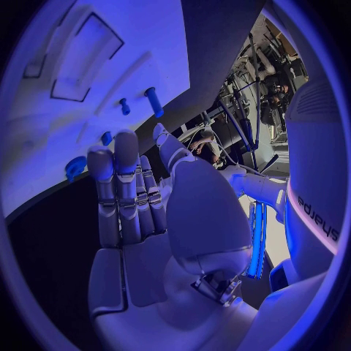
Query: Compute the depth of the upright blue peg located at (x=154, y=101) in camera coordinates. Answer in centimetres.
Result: 14.4cm
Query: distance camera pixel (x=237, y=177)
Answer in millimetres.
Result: 387mm
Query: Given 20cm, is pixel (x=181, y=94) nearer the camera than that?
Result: no
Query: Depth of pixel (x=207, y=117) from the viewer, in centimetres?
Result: 116.0cm
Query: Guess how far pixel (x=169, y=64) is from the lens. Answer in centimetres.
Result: 11.8cm
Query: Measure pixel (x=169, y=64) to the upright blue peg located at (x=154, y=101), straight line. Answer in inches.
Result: 2.2in
